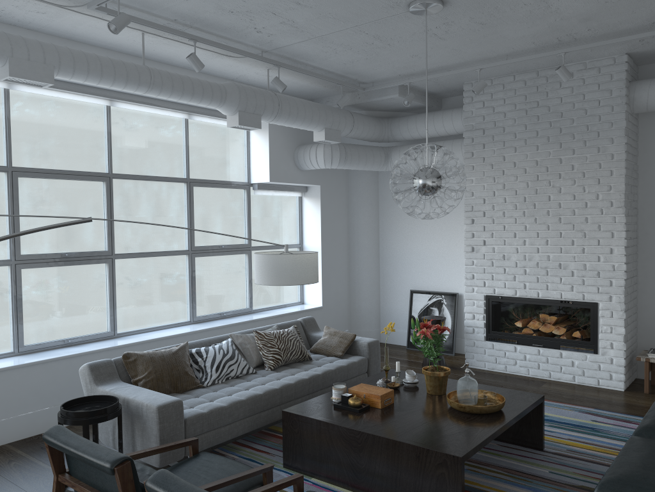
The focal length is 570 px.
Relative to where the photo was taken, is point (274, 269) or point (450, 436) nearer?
point (450, 436)

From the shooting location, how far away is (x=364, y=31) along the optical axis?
4635mm

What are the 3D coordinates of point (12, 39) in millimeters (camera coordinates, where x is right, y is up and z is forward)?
(-2073, 1357, 3732)

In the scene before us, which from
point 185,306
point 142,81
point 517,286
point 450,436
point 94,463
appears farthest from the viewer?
point 185,306

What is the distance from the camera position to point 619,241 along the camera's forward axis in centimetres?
545

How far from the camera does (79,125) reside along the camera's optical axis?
70.0 feet

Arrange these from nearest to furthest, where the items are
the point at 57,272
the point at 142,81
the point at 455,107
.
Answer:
the point at 142,81 < the point at 455,107 < the point at 57,272

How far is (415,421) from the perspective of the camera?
3.58 m

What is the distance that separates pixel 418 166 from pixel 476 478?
211 cm

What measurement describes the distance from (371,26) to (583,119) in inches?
97.5

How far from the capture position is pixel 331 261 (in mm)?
7536

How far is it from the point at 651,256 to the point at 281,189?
13.7 ft

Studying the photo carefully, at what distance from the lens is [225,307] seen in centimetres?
2670

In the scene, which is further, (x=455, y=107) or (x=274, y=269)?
(x=455, y=107)

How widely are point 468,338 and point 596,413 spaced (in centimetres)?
180

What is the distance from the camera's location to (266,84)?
6355 mm

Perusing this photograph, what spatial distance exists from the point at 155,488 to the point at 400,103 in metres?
5.55

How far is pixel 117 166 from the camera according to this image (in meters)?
21.9

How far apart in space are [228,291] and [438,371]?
2318cm

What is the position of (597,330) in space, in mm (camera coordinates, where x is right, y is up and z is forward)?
(2671, -831, 5607)

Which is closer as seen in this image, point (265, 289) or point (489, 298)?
point (489, 298)

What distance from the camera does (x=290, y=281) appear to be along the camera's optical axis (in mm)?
3618

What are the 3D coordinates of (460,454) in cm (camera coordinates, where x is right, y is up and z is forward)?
(72, -112, 305)
